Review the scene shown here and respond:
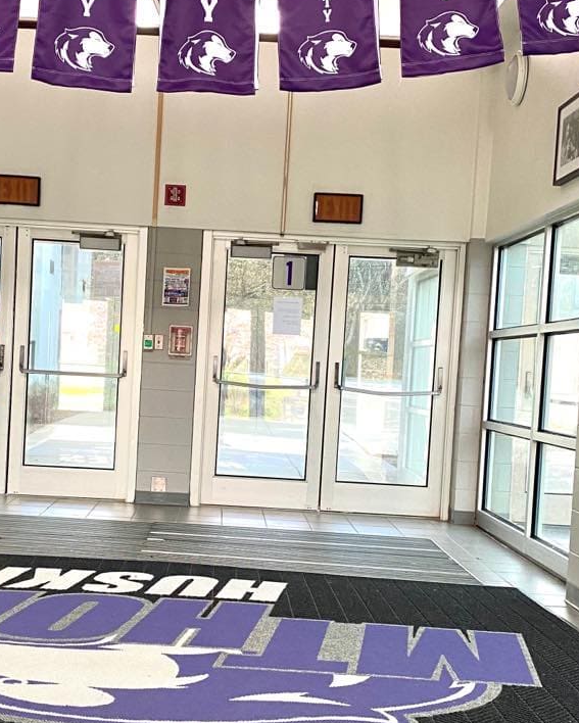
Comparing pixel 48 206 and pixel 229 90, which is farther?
pixel 48 206

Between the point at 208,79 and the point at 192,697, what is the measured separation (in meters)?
2.91

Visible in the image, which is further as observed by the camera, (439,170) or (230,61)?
(439,170)

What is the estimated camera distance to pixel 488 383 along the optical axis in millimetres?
7811

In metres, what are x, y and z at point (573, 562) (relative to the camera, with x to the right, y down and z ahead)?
(1.43, 1.02, 5.16)

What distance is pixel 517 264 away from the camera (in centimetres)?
739

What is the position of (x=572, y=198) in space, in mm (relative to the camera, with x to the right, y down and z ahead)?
(1540, -885, 5755)

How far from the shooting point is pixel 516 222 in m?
6.96

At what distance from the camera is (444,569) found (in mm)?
5825

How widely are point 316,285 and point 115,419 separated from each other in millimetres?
1853

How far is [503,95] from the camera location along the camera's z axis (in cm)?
749

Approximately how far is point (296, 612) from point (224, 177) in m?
4.10

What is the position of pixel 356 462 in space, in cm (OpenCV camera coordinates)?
(52, 79, 787)

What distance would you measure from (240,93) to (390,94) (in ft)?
10.8

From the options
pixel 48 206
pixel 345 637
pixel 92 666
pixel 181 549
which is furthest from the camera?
pixel 48 206

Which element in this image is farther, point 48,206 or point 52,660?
point 48,206

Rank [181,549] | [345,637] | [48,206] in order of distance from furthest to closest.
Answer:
[48,206], [181,549], [345,637]

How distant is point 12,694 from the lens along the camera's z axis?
3102mm

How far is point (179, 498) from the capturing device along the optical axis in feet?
25.0

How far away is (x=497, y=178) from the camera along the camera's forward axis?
7574 millimetres

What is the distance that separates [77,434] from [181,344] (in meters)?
1.08

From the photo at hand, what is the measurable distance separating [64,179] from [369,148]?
2313 mm

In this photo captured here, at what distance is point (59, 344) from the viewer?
301 inches
